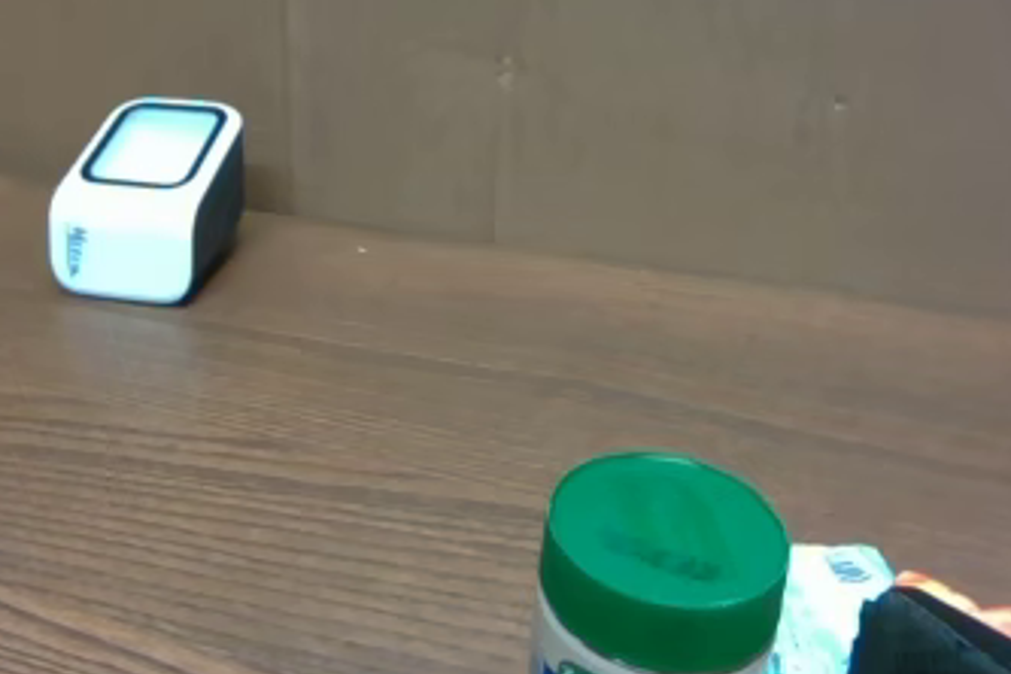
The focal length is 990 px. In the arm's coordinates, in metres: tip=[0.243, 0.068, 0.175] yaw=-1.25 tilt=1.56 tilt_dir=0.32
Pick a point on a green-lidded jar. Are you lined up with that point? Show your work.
Green-lidded jar: pixel (660, 636)
Going straight down, the gripper lands: below the picture
Offset right in the picture ≈ 0.067 m
Offset up in the picture ≈ 0.114 m
Picture right, in the arm's axes = (cos(yaw), sin(yaw)) = (cos(-1.25), sin(-1.25)) = (0.315, -0.949)
Picture up, in the arm's axes = (-sin(yaw), cos(yaw)) = (0.949, 0.315)
Move = offset right * picture right + offset up * picture up = 0.067 * (0.315, -0.949) + 0.114 * (0.949, 0.315) = (0.129, -0.028) m
Target = tip + move = (0.243, 0.068) + (0.129, -0.028) = (0.372, 0.040) m
Distance to move = sqrt(0.129^2 + (-0.028)^2) = 0.132 m
Lined up (within 0.02 m)? 0.132 >= 0.02, so no
